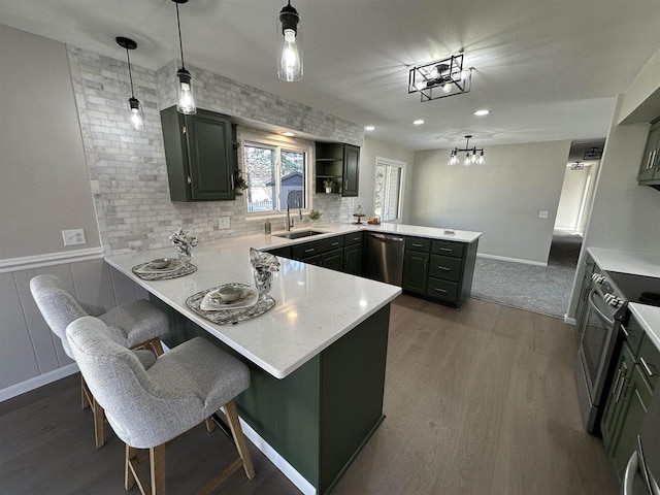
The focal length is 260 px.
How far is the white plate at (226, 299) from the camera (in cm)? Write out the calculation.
Edges: (201, 299), (258, 295)
Real size: about 27.6 cm
Size in pixels = sqrt((258 - 201)^2 + (299 - 295)^2) = 57 px
Depth = focal length * real size / size in pixels = 260 * 27.6 / 57 = 125.9 cm
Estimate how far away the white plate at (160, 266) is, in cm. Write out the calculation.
Edges: (132, 270), (181, 262)
Real size: about 33.8 cm
Size in pixels = sqrt((181 - 132)^2 + (270 - 262)^2) = 50 px
Depth = focal length * real size / size in pixels = 260 * 33.8 / 50 = 175.8 cm
